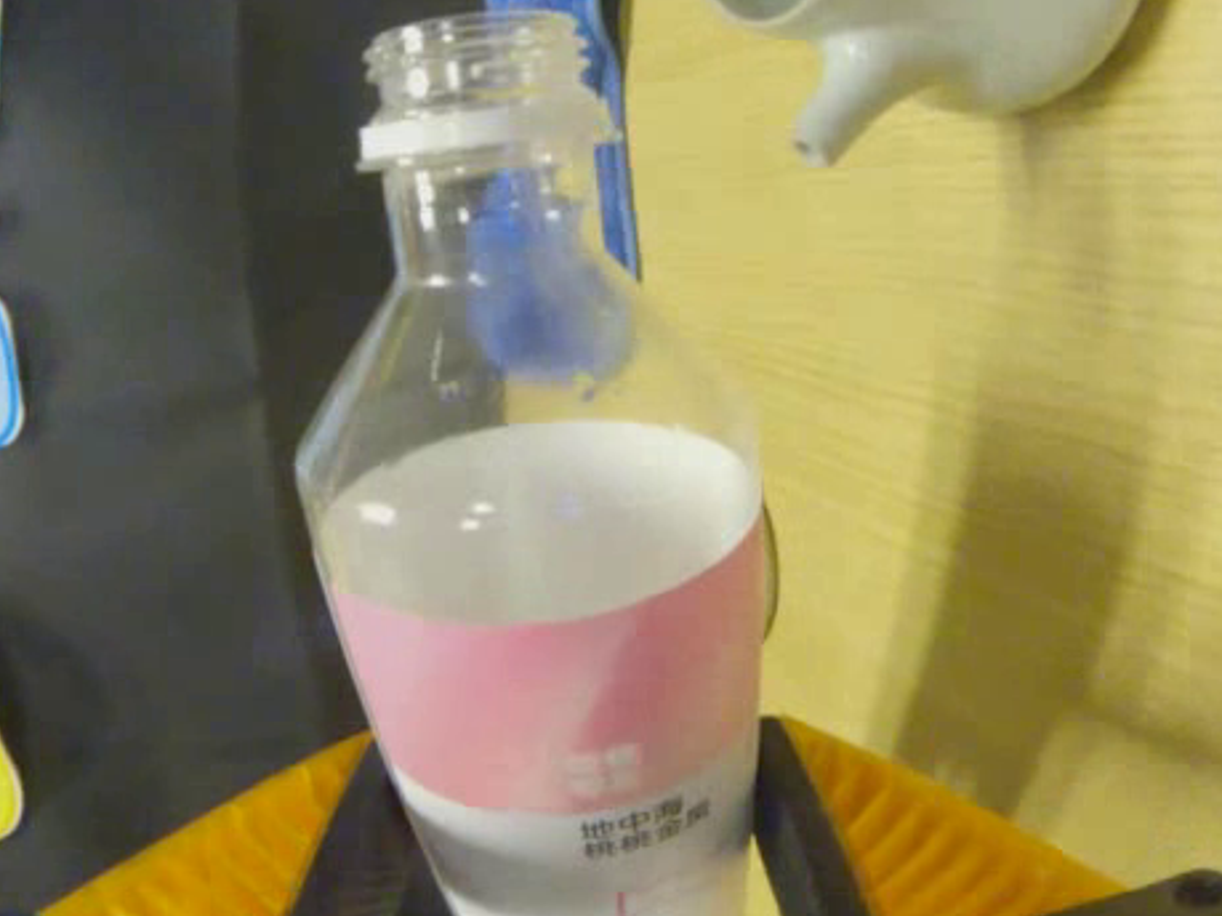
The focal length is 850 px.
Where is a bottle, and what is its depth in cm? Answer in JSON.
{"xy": [533, 475], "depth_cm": 9.4}
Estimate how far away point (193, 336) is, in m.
0.572
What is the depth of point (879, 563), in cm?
22.9
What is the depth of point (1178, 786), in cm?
12.3
